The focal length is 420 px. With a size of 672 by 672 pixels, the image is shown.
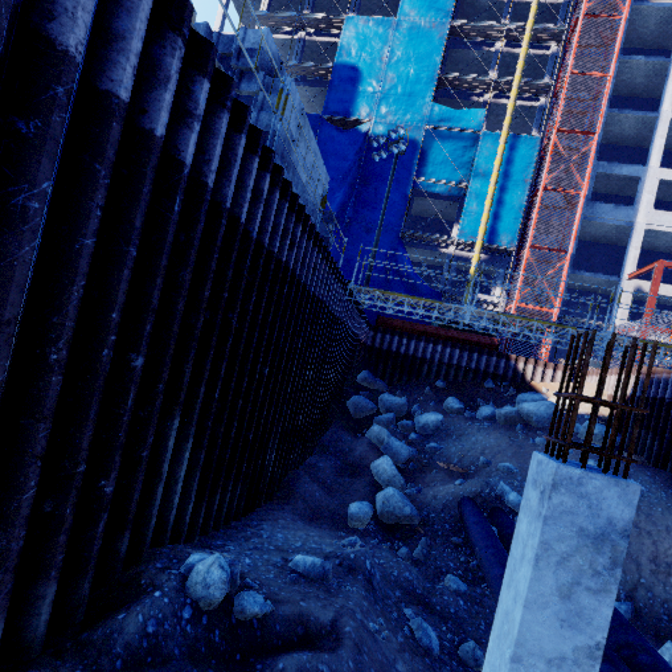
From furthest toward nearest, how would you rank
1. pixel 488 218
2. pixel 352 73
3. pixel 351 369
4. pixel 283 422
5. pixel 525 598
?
pixel 352 73, pixel 488 218, pixel 351 369, pixel 283 422, pixel 525 598

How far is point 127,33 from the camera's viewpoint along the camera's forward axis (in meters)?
3.24

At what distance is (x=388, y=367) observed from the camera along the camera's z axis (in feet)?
82.7

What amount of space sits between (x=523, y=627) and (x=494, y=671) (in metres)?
0.65

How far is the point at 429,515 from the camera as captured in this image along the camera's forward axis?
13.3 m

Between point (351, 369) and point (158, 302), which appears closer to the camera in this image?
point (158, 302)

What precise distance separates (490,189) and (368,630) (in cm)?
3096

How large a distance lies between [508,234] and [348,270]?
11.5m

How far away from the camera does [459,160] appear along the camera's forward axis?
32521mm

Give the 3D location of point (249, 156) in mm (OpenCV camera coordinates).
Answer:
(-1175, -2364, 5695)

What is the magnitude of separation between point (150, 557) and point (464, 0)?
44.0 metres

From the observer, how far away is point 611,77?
98.4 feet

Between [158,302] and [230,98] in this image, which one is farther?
[230,98]

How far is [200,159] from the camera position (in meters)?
4.64

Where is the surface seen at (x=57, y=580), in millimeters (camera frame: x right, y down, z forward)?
(-2496, 2187, 3524)

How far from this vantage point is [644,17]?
112 feet

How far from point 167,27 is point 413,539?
12480 mm

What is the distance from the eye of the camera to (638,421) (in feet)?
11.3

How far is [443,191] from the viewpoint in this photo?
32.6 metres

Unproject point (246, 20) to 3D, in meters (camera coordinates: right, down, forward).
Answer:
(-8.79, -30.24, 41.97)

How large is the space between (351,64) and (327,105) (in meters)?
3.57

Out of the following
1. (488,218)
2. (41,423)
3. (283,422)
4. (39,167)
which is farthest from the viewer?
(488,218)

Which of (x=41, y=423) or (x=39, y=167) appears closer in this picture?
(x=39, y=167)
